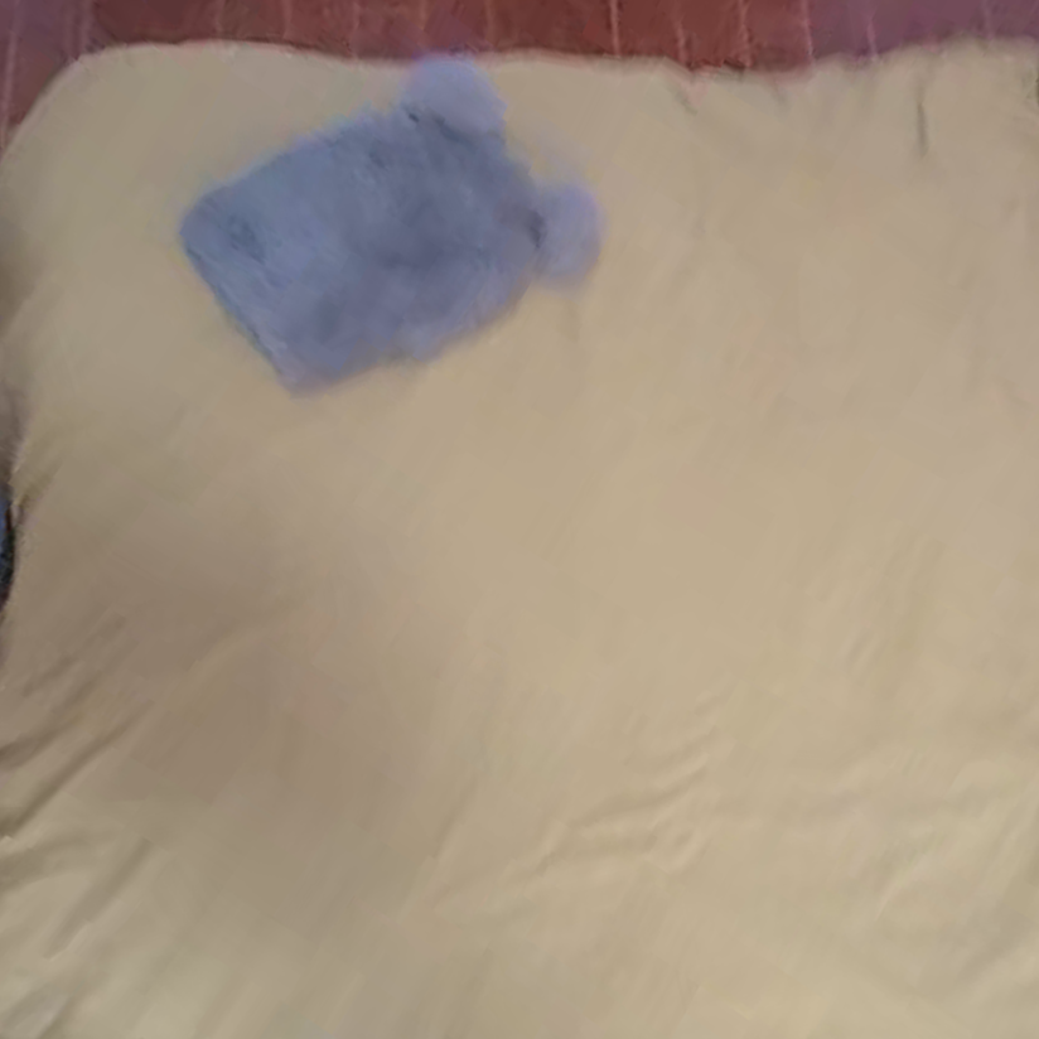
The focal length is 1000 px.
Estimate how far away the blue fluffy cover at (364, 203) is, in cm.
82.9
